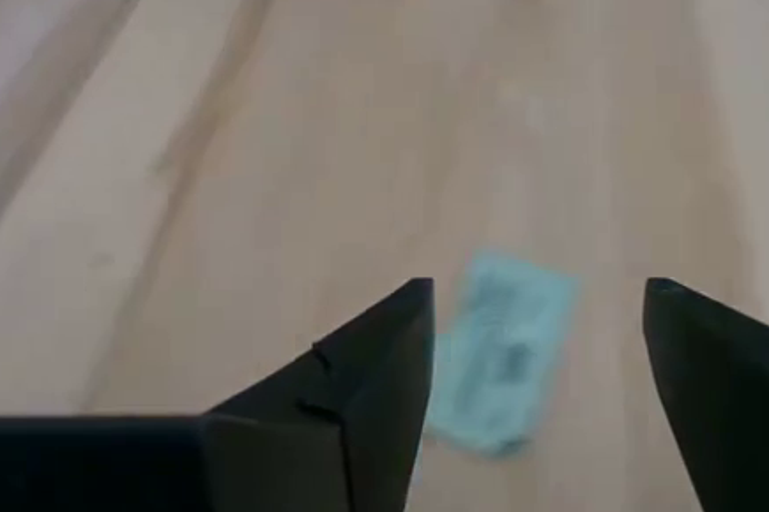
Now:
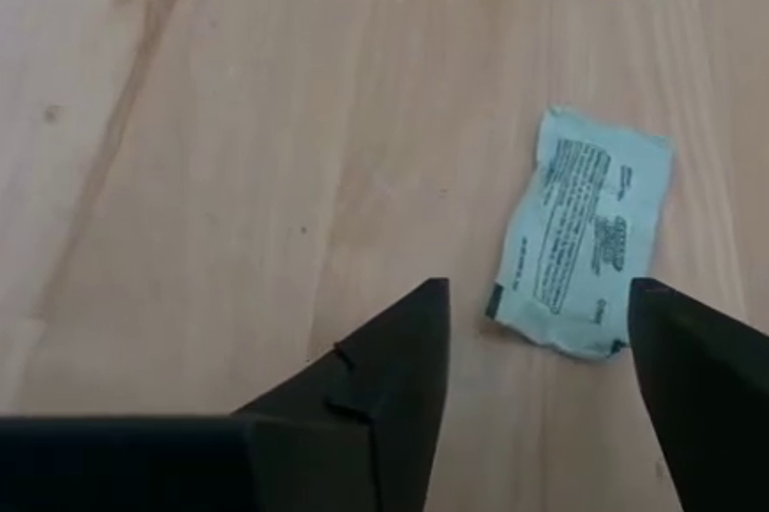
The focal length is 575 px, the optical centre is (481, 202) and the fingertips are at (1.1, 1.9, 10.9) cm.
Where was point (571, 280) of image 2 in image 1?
[481, 393]
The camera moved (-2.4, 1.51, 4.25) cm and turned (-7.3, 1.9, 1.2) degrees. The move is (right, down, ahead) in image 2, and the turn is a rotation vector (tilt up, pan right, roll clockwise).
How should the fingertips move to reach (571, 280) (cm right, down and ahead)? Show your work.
Match in image 1: (481, 393)
Lens distortion: small
With the camera's turn undone = (481, 393) rotated by (7.3, -1.9, -1.2) degrees = (465, 315)
Disparity in x = 465 − 571 = -106 px
Pixels from centre = 465 − 481 = -16 px
Depth = (focal length × move right − pixels from centre × move ahead) / disparity = (575 × (-2.4) − (-16) × 4.25) / (-106) = (-1380 − (-68)) / (-106) = -1312 / (-106) = 12.4 cm
Right of the camera = (x − centre x) × depth / focal length = (571 − 481) × 12.4 / 575 = 1.9 cm
Down from the camera = (y − centre y) × depth / focal length = (280 − 202) × 12.4 / 575 = 1.7 cm
Offset = (right, down, depth) − fingertips = (1.9, 1.7, 12.4) − (1.1, 1.9, 10.9) = (0.8, -0.2, 1.5) cm
Would the fingertips close on that exact spot? maybe
